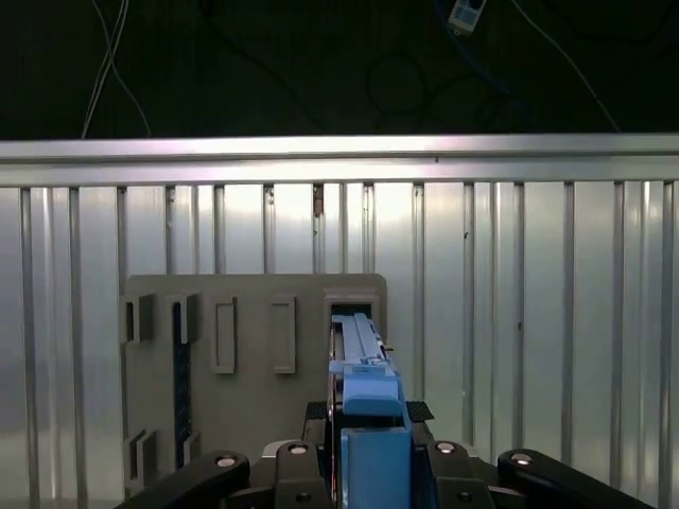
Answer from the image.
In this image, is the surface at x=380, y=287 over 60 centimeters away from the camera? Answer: no
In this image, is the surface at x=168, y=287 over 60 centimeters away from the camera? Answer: no
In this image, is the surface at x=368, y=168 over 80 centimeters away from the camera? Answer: no
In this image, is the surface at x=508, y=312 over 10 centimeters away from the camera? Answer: yes
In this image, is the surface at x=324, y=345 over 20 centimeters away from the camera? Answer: yes
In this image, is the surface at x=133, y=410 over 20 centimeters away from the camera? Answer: yes
